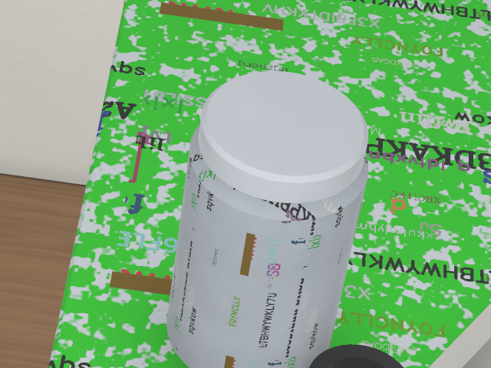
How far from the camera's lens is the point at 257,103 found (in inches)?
29.99

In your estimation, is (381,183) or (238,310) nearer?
(238,310)

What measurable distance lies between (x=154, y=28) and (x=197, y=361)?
0.832 feet

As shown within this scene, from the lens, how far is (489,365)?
779 millimetres

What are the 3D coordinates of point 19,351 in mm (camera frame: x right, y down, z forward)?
(-245, 182, 1992)

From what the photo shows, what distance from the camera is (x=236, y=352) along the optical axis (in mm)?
796

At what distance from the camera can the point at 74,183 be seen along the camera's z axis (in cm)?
219.6

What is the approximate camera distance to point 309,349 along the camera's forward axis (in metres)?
0.806

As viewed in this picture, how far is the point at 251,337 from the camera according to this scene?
789 mm

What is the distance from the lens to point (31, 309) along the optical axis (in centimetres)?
203.9

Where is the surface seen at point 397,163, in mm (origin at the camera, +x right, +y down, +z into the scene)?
(78, -10, 945)

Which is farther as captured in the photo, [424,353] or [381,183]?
[381,183]

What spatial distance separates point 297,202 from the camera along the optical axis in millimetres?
739

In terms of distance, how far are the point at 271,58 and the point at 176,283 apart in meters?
0.226

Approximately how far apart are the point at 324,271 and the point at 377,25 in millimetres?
288

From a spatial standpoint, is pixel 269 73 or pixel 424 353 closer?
pixel 269 73

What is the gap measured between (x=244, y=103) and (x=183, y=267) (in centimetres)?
8.0

